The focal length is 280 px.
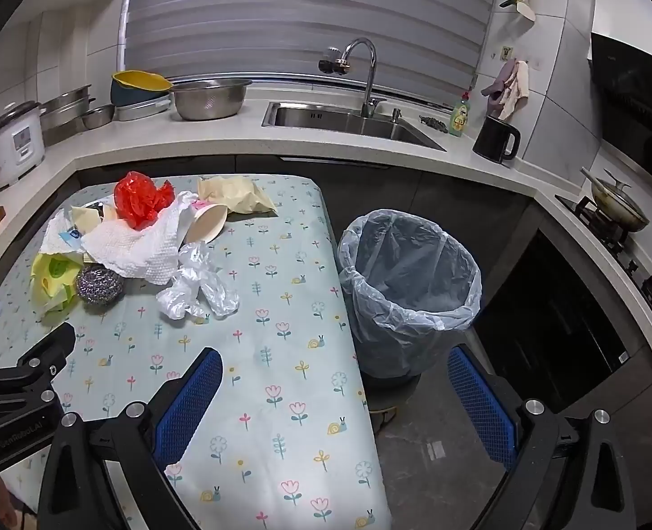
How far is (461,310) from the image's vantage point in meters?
0.359

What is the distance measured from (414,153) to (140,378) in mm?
750

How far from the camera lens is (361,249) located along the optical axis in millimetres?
539

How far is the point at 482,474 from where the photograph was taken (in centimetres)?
71.7

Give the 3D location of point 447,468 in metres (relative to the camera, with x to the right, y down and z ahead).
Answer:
(0.444, 0.752, 0.754)

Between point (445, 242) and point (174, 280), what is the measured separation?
0.461m

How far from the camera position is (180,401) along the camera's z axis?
7.4cm

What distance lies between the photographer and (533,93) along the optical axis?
70.1 centimetres

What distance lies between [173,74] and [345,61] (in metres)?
0.765

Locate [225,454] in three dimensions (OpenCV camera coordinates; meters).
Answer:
(-0.091, 0.168, 0.195)

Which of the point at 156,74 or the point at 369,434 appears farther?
the point at 156,74

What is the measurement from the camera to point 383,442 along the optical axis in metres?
0.839

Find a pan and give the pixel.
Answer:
[618, 208]

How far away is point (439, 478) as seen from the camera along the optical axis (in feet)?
2.383

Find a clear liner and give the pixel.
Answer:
[407, 284]

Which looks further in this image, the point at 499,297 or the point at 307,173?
the point at 499,297

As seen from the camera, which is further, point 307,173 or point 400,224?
point 307,173

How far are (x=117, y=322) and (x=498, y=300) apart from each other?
126.1cm

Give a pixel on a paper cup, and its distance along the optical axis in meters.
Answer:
(209, 228), 0.399 meters

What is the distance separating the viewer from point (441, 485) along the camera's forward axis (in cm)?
70.3
